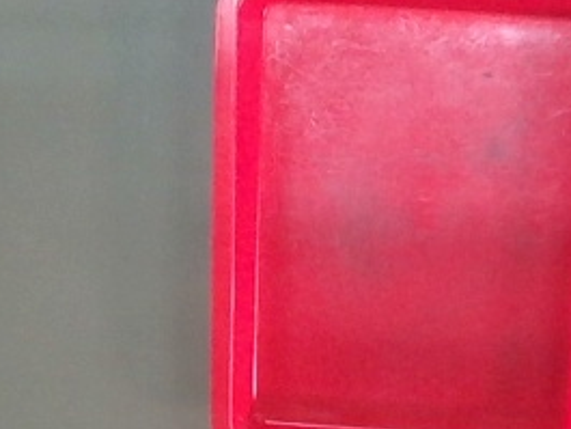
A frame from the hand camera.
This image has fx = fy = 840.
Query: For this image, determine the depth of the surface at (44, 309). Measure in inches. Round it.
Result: 24 inches
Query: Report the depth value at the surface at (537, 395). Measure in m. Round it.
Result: 0.55 meters
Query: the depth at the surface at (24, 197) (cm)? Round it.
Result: 59 centimeters
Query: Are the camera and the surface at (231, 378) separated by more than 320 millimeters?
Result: yes
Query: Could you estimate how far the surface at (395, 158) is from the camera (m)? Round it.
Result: 0.54 meters
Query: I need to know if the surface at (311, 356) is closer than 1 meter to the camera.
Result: yes
